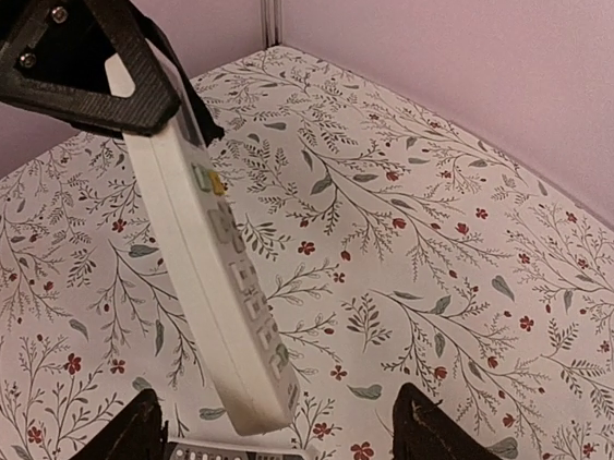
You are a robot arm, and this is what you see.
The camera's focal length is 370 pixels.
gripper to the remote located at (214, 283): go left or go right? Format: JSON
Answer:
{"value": "left"}
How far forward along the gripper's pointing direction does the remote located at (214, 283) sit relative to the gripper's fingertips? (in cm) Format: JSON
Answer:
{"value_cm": 3}
